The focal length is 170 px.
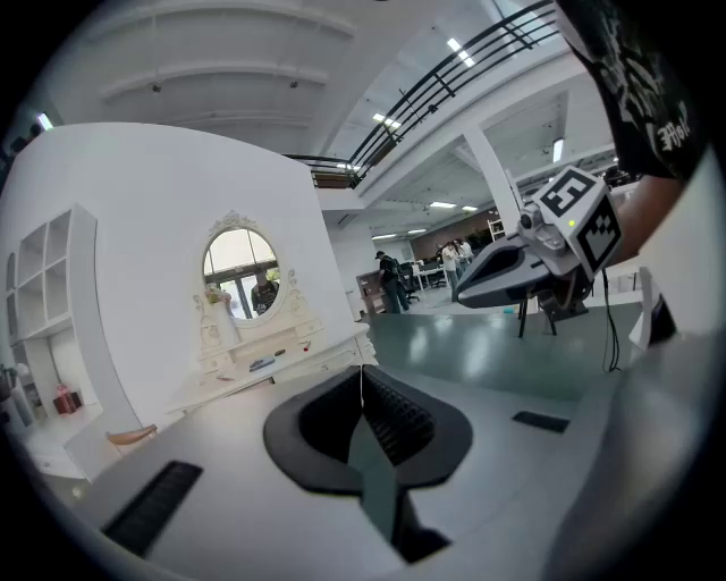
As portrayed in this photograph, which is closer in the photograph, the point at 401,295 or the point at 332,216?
the point at 332,216

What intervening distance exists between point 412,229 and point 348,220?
2.747 meters

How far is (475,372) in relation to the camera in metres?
1.184

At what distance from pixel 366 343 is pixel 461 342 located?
4.940 feet

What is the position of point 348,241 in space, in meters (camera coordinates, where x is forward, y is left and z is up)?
(4.444, 0.335, 1.222)

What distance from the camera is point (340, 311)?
4.048 feet

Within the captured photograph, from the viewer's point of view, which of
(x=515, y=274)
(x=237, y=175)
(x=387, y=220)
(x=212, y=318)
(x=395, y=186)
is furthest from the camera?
(x=387, y=220)

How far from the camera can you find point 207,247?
77.9 cm

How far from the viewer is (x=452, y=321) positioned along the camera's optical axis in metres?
2.440

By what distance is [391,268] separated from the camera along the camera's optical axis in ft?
14.624

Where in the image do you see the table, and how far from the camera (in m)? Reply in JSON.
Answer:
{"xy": [268, 358], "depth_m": 0.703}

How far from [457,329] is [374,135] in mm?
3869

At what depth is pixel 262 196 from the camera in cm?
98.5

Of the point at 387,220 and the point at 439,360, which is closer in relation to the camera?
the point at 439,360

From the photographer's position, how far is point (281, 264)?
1024mm

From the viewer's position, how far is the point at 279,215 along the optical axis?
1.049 metres

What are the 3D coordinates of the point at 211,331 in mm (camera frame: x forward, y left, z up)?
(752, 828, -249)

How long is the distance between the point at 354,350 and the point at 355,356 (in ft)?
0.110
